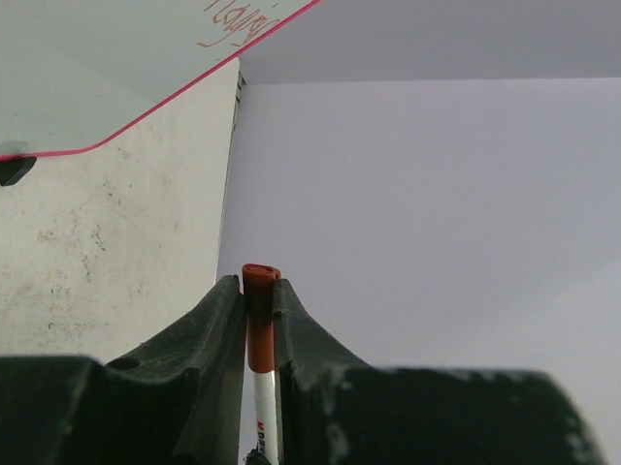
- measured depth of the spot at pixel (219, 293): 120 millimeters.
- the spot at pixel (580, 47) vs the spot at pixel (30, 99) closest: The spot at pixel (30, 99).
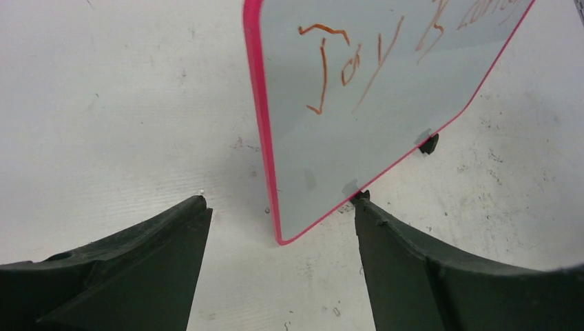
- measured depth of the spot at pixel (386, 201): 403 millimeters.
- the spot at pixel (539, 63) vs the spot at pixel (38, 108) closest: The spot at pixel (38, 108).
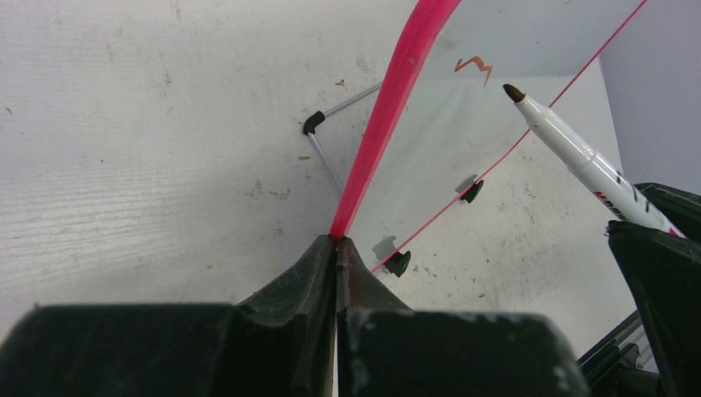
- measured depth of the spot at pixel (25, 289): 215 millimeters.
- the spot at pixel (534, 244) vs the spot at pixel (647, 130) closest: The spot at pixel (534, 244).
